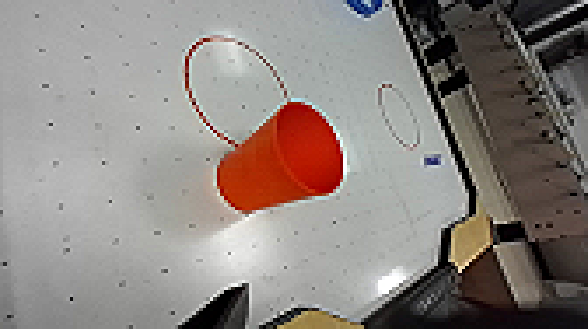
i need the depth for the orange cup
around 20.3 cm
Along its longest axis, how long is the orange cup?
around 9.6 cm
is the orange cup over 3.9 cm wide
yes
